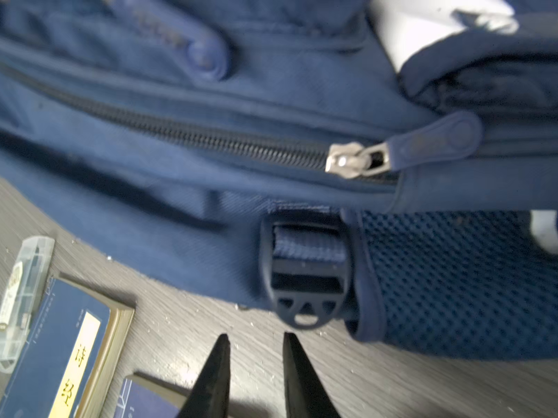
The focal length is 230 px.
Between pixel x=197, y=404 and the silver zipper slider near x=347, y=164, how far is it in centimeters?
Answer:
7.6
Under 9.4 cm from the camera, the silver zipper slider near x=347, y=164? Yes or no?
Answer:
Yes.
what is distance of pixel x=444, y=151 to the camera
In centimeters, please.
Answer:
7.2
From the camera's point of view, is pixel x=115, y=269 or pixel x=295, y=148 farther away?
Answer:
pixel x=115, y=269
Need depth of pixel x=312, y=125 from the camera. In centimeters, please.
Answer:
7.6
